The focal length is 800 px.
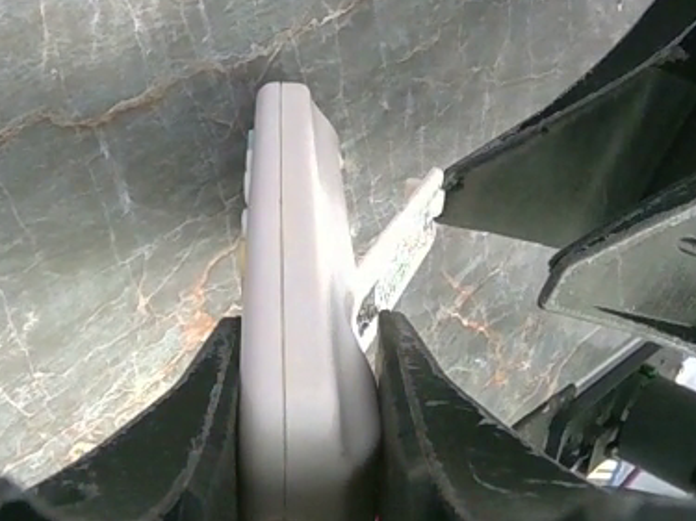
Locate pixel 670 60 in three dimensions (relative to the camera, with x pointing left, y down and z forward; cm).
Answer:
(-8.8, -5.5, 21.9)

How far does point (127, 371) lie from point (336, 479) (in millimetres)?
123

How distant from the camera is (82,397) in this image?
20.4 centimetres

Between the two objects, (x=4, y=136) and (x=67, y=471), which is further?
(x=4, y=136)

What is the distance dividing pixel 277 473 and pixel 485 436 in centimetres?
2.8

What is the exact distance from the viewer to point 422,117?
10.68 inches

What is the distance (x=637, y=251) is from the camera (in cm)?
18.0

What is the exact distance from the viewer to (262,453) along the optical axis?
0.103 metres

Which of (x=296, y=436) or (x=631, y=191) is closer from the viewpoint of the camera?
(x=296, y=436)

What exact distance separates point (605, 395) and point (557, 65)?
0.251 m

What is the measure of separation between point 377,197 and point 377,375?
15.3 cm

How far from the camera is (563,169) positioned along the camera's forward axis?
0.715ft

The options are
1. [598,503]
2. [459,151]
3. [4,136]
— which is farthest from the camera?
[459,151]

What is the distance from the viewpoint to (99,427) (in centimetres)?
21.2

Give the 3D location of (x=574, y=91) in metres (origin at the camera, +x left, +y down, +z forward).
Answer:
(-0.061, -0.046, 0.218)

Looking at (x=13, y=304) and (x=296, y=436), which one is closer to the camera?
(x=296, y=436)

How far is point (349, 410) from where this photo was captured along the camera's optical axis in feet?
0.357

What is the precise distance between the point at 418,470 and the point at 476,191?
133mm

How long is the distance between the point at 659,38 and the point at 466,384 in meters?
0.194

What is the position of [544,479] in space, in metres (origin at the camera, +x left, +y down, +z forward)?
(-0.019, 0.021, 0.078)

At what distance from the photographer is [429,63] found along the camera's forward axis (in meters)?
0.264

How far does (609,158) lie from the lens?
225 mm

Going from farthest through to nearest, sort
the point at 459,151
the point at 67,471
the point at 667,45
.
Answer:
the point at 459,151 > the point at 667,45 > the point at 67,471
